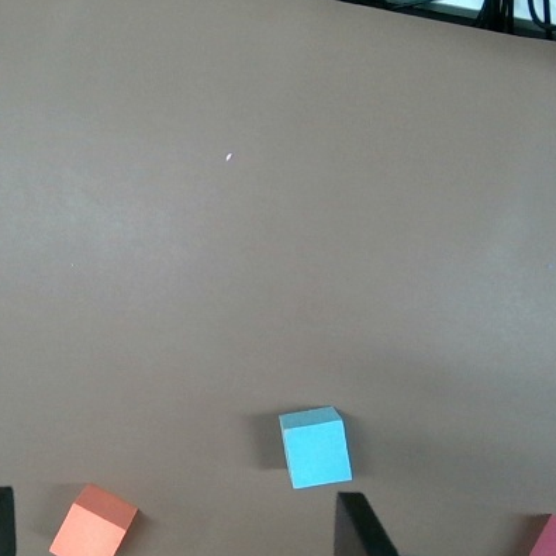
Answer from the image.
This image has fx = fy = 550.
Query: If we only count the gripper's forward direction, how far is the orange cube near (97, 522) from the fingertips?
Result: Something like 37.7 centimetres.
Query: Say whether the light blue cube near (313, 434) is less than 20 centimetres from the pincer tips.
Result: No
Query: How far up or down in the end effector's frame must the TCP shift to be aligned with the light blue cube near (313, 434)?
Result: The TCP, moving up or down in gripper coordinates to center on the light blue cube near (313, 434), needs to go 8.8 centimetres down.
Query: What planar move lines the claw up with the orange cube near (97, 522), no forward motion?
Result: Just 10.5 centimetres to the left and 18.5 centimetres down.
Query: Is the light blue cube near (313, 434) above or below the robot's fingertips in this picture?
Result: In the picture, the light blue cube near (313, 434) is above the robot's fingertips.
